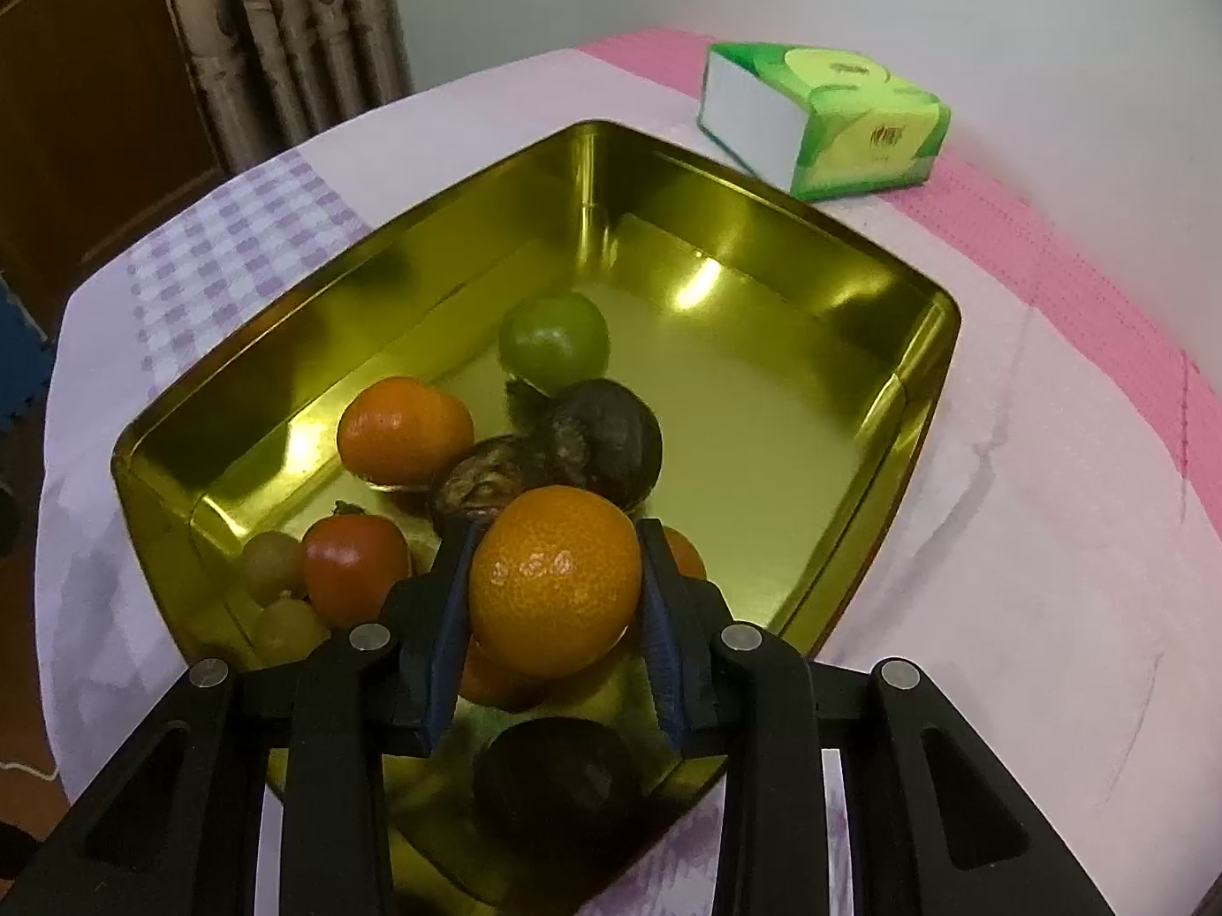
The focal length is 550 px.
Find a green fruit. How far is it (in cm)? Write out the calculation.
Pixel: (552, 343)
Opposite edges: (499, 353), (607, 335)
Size in pixels = sqrt((607 - 499)^2 + (353 - 335)^2) = 109 px
True size: about 3.5 cm
Depth = focal length * true size / size in pixels = 550 * 3.5 / 109 = 17.7 cm
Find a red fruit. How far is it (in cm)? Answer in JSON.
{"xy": [353, 565], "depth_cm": 13.2}
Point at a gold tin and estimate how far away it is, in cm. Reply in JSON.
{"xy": [917, 360], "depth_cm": 17.3}
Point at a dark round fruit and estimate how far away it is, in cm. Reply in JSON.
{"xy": [557, 775], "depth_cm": 10.1}
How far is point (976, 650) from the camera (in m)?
0.126
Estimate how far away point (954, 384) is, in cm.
19.0
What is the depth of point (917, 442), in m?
0.120
